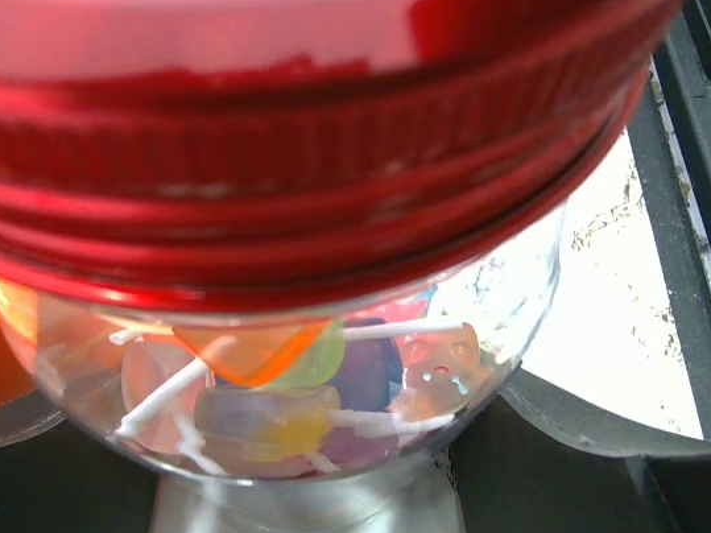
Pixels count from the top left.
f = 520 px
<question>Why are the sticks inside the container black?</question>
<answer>The sticks are white, not black.</answer>
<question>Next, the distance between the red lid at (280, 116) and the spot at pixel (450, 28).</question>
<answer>16 millimeters</answer>
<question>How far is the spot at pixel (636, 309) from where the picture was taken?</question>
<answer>163 millimeters</answer>
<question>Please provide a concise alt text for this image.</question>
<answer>A clear jar with a shiny red lid holds colourful items with white sticks, seen at close range from above.</answer>
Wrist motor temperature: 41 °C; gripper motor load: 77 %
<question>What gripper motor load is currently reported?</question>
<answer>The reported gripper motor load is 77 %.</answer>
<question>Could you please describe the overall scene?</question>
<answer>A transparent container with a glossy red screw-style lid dominates the view. Inside it are brightly coloured items, several with white sticks. Dark surfaces and a white, speckled panel are visible around it.</answer>
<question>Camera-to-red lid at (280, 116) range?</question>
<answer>42 millimeters</answer>
